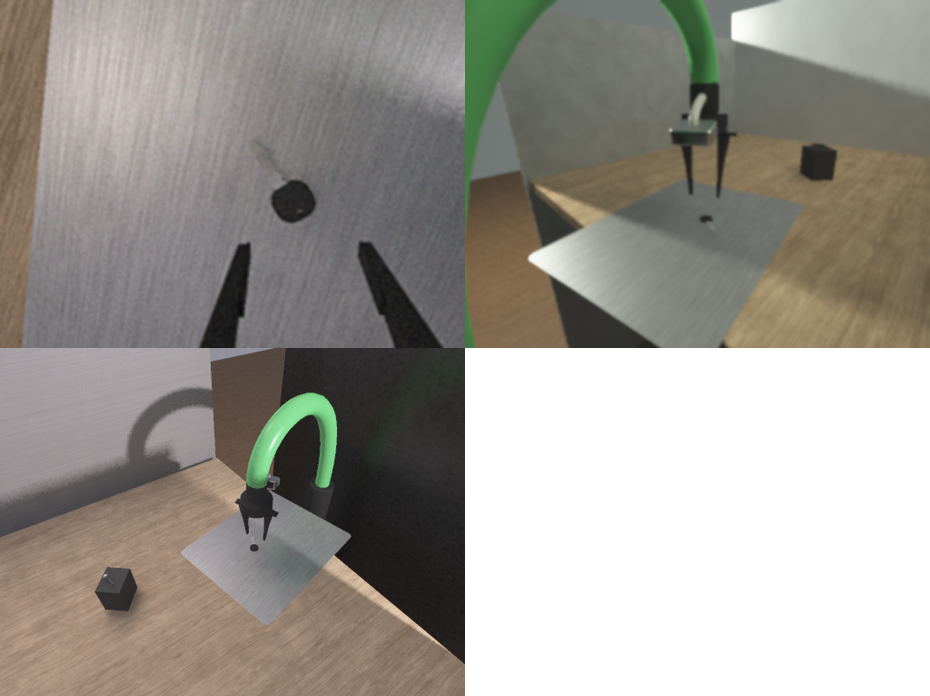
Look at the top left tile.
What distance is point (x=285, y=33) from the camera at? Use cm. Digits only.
15.7
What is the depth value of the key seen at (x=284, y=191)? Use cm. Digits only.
18.5
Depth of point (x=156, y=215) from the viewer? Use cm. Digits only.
20.6
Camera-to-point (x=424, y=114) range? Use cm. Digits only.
16.0
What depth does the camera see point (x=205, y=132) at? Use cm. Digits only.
18.2
